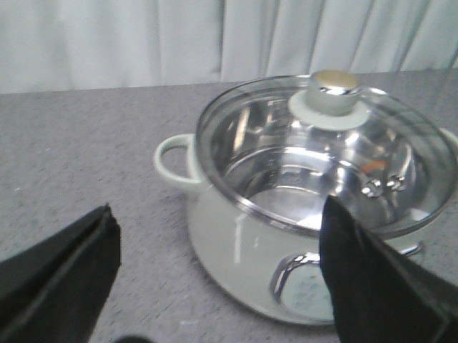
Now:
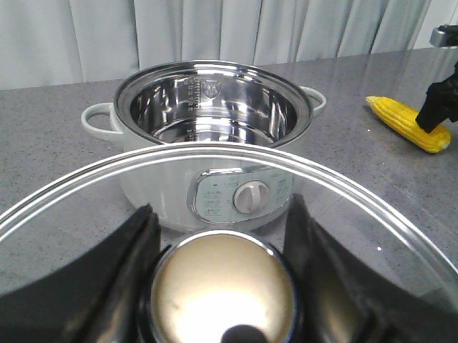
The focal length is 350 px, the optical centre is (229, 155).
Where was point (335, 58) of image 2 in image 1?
[449, 70]
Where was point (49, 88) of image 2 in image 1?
[126, 90]
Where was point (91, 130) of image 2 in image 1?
[166, 176]
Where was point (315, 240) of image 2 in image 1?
on the gripper
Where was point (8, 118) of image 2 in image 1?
[82, 123]
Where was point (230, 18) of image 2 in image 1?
[330, 19]
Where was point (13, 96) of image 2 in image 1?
[90, 97]
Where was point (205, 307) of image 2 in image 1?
out of view
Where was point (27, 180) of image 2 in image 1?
[93, 204]
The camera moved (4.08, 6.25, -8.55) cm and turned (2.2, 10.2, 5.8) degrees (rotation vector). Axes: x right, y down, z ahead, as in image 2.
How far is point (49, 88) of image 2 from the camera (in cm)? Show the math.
Match in image 1: (126, 90)
Lens distortion: small
Without the rotation = (126, 90) rotated by (-2.2, -10.2, -5.8) degrees = (49, 114)
Disparity in y = 114 − 88 = 26 px
Pixels from centre = 114 − 155 = -41 px
Depth = (focal length × move down − pixels from centre × move ahead) / disparity = (350 × 6.25 − (-41) × (-8.55)) / 26 = (2187.5 − 350.55) / 26 = 1836.95 / 26 = 70.7 cm
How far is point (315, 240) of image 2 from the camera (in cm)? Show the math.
Match in image 1: it moves with the camera, so can't triangulate
Depth by eye ≈ 9.8 cm
